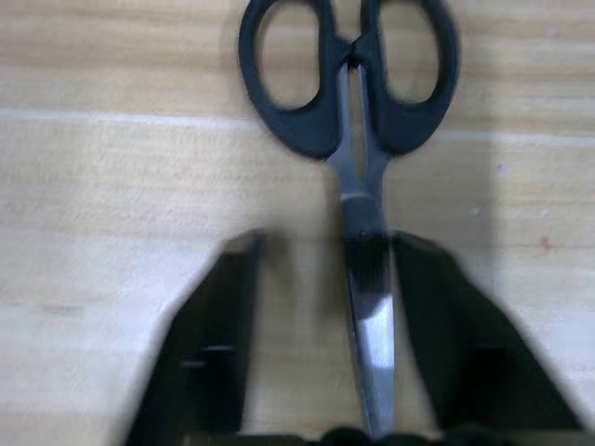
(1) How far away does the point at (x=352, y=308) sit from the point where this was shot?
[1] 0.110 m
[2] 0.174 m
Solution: [1]
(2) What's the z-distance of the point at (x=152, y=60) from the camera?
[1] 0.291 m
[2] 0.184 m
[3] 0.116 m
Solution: [3]
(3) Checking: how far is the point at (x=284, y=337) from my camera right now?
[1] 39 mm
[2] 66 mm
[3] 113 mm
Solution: [3]
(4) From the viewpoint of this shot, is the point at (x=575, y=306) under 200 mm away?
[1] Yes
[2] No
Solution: [1]
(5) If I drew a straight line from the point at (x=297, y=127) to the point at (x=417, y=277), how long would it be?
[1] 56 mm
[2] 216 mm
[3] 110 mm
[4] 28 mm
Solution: [1]
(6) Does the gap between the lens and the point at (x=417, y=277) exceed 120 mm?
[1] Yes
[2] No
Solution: [2]
